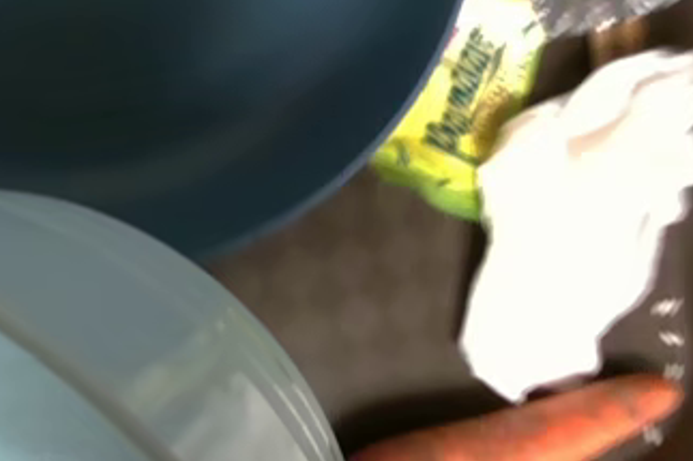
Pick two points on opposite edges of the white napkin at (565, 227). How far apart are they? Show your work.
True size: about 11.7 cm
Edges: (485, 382), (656, 53)
Apparent size = sqrt((656 - 485)^2 + (382 - 53)^2) = 371 px
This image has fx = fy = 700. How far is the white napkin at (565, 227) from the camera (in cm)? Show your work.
Depth = focal length * true size / apparent size = 700 * 11.7 / 371 = 22.1 cm
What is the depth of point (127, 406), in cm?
6.2
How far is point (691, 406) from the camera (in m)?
0.263
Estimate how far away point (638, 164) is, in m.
0.218
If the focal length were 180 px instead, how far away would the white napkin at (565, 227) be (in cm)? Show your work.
Depth = focal length * true size / apparent size = 180 * 11.7 / 371 = 5.7 cm
